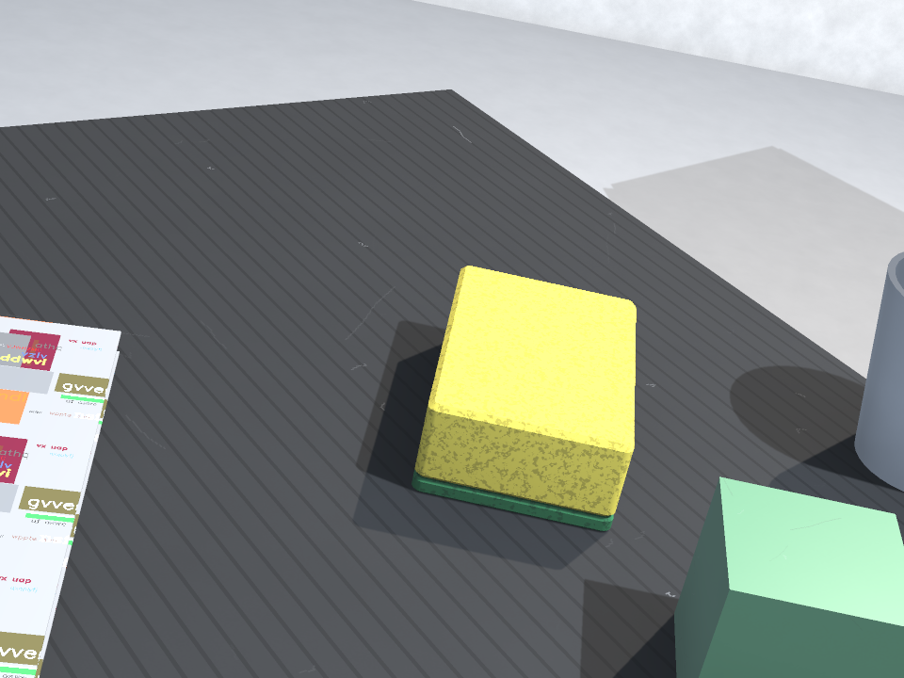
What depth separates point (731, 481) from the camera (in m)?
0.485

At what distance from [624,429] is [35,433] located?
0.203 metres

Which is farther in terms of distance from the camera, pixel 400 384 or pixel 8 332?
pixel 400 384

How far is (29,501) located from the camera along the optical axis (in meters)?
0.487

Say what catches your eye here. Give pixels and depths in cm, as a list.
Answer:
- sponge [532,400]: 54.3 cm

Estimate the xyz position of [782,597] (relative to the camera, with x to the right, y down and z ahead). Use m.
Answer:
(0.095, 0.074, 0.438)

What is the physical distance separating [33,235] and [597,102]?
8.098 ft

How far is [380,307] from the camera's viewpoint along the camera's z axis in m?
0.658

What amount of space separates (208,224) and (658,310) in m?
0.210

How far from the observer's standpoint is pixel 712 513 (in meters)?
0.485

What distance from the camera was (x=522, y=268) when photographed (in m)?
0.714

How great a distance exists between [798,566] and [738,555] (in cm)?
1.8

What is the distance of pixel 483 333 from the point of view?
0.578 metres

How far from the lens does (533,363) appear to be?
56.6 centimetres

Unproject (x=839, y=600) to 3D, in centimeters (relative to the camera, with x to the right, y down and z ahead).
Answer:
(11.2, 7.5, 44.1)

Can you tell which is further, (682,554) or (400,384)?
(400,384)

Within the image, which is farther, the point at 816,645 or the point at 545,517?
the point at 545,517

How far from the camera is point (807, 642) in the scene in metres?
0.443
